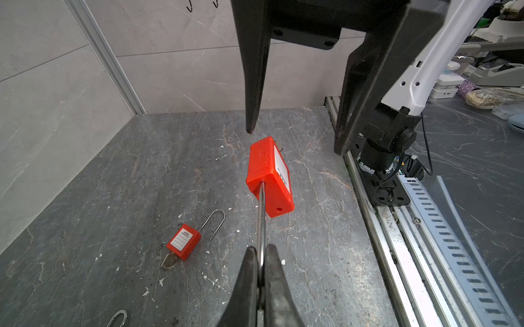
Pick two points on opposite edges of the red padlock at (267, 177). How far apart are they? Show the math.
Physical size ≈ 5.4 cm
Edge pixels: (252, 145), (285, 213)
Size in the image = √((285 - 252)² + (213 - 145)²) = 76 px
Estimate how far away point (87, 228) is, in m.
0.382
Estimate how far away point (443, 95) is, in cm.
58.0
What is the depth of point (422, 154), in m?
0.435
